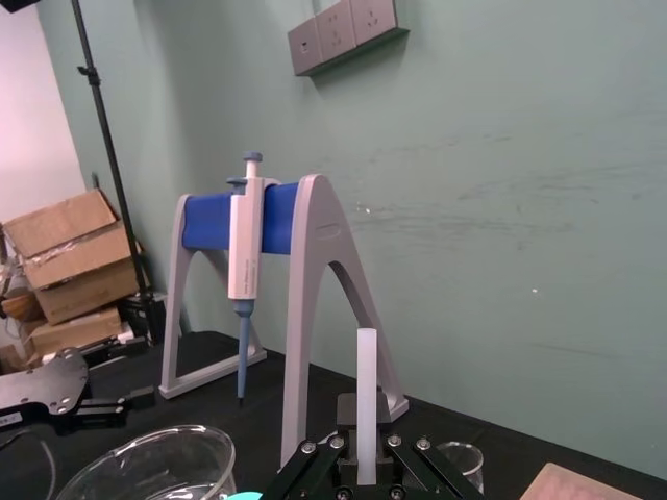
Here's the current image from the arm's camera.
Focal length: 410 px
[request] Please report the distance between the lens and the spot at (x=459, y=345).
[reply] 29.2 in
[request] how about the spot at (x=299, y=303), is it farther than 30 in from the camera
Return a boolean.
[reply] false
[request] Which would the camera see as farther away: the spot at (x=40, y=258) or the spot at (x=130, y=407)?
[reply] the spot at (x=40, y=258)
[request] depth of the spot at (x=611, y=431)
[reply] 23.2 in
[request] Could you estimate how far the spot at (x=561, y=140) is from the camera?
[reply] 21.6 in
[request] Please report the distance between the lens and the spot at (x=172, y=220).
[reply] 59.0 in
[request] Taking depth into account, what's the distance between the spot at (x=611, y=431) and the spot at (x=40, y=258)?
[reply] 69.3 in
